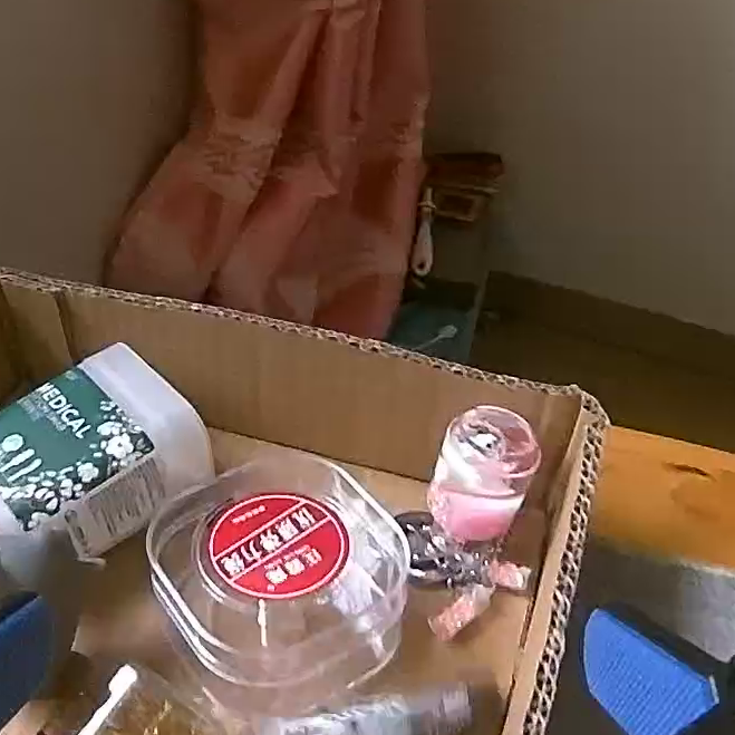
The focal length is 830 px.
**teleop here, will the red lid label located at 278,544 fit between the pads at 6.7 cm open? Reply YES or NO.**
YES

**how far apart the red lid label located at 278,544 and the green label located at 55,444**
about 8.9 cm

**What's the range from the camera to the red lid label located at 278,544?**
about 25.0 cm

